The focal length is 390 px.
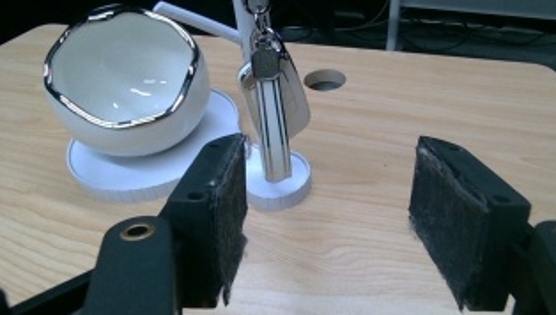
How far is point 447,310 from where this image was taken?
23.4 cm

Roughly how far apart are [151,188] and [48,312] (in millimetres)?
273

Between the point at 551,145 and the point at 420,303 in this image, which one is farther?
the point at 551,145

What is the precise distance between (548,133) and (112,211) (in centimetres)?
39.4

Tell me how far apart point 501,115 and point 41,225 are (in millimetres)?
429

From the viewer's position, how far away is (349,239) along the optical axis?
28.1 cm

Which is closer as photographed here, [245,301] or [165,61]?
[245,301]

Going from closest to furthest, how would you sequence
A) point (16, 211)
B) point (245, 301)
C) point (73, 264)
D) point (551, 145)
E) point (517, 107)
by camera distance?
point (245, 301), point (73, 264), point (551, 145), point (16, 211), point (517, 107)

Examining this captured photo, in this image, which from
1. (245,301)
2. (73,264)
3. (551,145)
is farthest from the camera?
(551,145)

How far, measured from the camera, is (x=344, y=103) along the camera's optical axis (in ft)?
1.347

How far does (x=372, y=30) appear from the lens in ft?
6.575

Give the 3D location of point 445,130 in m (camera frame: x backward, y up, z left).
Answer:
(-0.360, 0.026, -0.160)

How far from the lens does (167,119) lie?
12.29 inches

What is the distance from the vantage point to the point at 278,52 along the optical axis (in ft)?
0.725

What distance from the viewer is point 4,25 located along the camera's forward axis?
1.274 metres

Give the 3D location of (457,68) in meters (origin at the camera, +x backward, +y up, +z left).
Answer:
(-0.440, 0.106, -0.212)

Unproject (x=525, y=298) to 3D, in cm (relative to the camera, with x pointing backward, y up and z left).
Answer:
(-6.7, -2.5, -4.5)

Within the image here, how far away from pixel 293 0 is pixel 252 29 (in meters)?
1.930

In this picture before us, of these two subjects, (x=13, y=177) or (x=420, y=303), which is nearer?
(x=420, y=303)

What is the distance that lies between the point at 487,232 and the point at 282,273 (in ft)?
0.696

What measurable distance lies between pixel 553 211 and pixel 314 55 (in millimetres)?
326

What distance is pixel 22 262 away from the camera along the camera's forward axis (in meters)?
0.304

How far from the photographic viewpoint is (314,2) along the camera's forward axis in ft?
6.074
